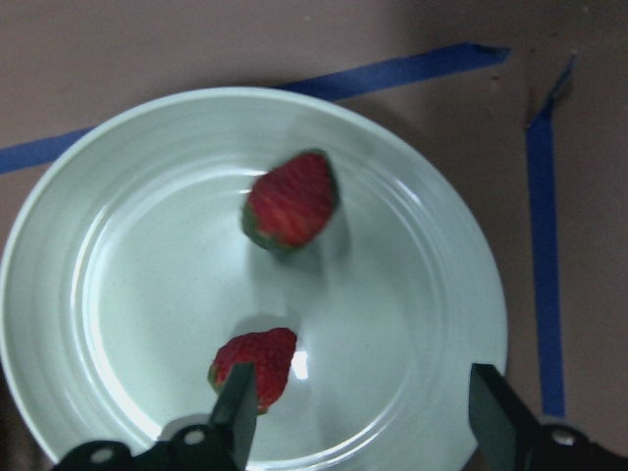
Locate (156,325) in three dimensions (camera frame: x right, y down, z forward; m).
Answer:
(-0.072, 0.039, 0.199)

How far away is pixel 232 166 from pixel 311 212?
0.04 meters

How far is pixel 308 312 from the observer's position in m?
0.20

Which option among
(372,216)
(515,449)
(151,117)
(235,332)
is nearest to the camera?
(515,449)

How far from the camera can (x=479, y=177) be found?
0.18 metres

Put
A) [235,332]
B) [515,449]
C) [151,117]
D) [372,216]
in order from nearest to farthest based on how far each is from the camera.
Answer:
[515,449] < [151,117] < [372,216] < [235,332]

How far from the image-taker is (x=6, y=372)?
184 mm

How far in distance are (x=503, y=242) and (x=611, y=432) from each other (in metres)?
0.11

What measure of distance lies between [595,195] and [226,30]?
156 mm

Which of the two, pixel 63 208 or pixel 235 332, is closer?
pixel 63 208

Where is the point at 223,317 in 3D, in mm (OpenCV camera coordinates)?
(-43, 35, 197)

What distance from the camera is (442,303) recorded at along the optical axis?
18.4cm

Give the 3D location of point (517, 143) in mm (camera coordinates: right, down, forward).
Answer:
(75, -35, 176)

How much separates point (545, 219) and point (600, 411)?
0.10 metres

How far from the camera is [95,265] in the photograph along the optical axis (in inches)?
7.42

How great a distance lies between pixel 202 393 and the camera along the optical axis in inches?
8.17

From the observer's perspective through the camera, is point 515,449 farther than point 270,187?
No

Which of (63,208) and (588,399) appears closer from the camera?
(63,208)

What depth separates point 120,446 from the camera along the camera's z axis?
0.10m

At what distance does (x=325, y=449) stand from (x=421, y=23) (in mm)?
185

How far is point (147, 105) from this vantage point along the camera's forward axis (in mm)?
153

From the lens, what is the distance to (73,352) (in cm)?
19.7

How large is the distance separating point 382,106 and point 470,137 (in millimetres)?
36
